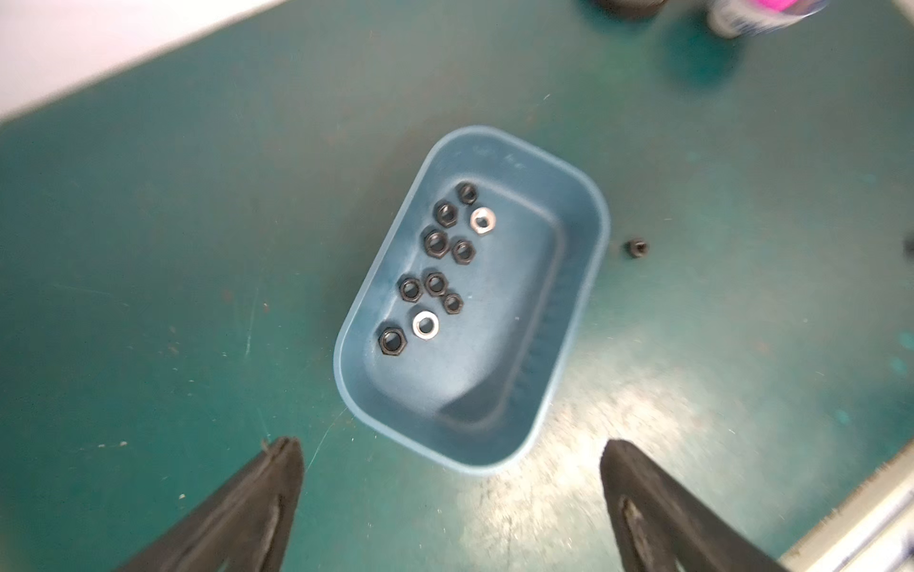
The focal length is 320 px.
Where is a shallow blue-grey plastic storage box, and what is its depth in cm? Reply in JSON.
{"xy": [455, 398], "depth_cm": 29.4}
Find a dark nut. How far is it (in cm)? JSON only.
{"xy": [464, 251], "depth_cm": 31.6}
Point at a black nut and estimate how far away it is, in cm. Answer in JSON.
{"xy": [392, 340], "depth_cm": 29.7}
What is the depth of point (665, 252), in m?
0.33
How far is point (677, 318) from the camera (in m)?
0.32
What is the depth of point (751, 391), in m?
0.31
